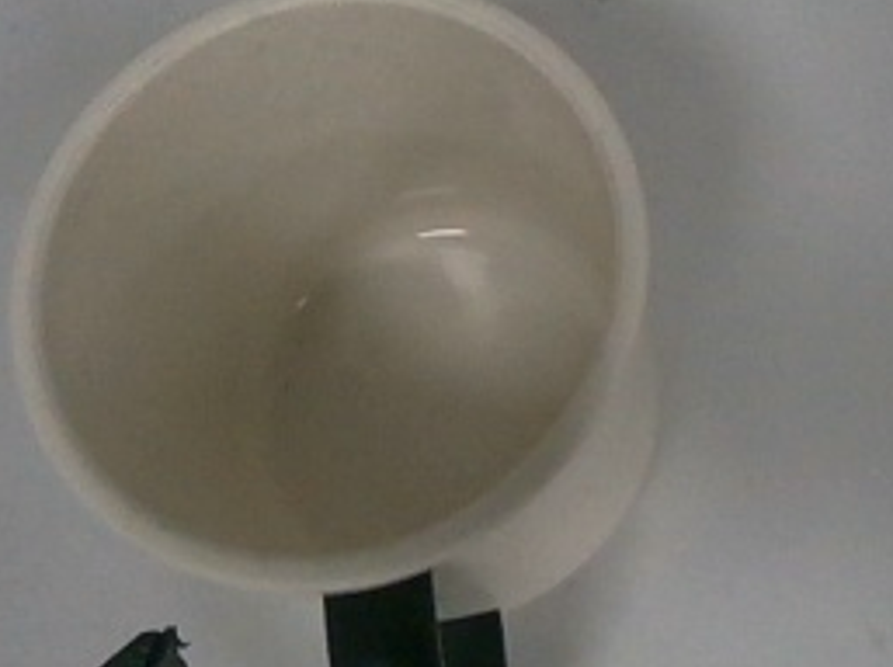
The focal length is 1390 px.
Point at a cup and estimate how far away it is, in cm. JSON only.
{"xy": [338, 251], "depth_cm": 29.2}
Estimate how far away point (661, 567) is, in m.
0.269
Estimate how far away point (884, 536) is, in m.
0.266
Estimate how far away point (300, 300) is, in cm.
29.1
